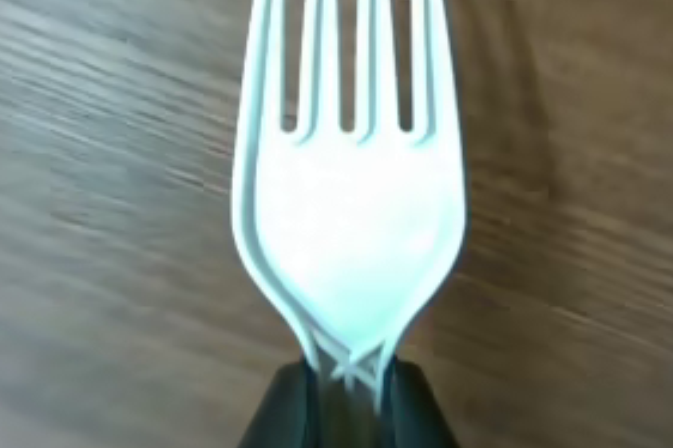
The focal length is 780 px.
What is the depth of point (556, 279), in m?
0.128
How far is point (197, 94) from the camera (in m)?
0.136
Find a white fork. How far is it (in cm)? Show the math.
Pixel: (348, 219)
Endpoints: (233, 212), (465, 212)
Apparent span = 465 - 233 = 232 px
True span: about 3.1 cm
Depth = focal length * true span / apparent span = 780 * 3.1 / 232 = 10.4 cm
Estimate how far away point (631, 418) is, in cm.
12.6
